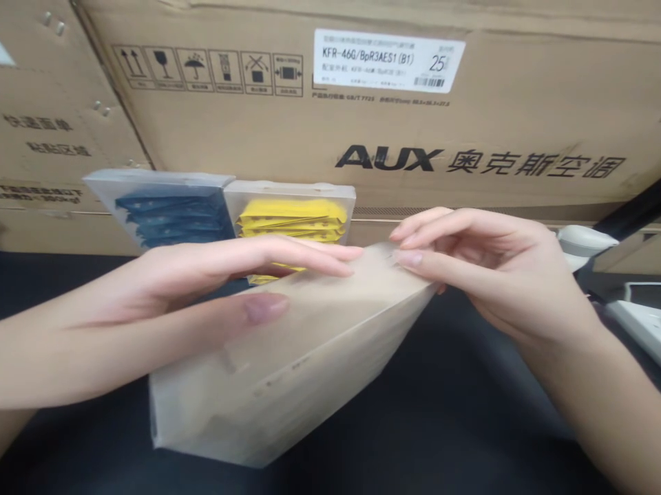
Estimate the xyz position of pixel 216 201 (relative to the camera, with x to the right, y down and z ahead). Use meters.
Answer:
(-0.137, -0.073, 0.259)

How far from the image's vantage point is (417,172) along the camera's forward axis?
294mm

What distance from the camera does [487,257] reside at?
0.471 ft

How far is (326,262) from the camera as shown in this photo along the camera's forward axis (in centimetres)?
9.6

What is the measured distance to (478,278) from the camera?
10.7 centimetres

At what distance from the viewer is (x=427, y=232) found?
0.390ft

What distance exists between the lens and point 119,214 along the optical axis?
271 mm

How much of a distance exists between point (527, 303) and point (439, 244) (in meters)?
0.066

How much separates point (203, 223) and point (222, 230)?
0.025 metres

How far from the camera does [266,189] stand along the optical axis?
247mm

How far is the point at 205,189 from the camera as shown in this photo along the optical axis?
0.245m

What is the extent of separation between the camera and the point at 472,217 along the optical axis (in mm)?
120

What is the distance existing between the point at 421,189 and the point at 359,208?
0.310 feet

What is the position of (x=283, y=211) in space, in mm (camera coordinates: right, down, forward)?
(-58, -58, 263)

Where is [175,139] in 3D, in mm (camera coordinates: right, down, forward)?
(-187, -173, 261)
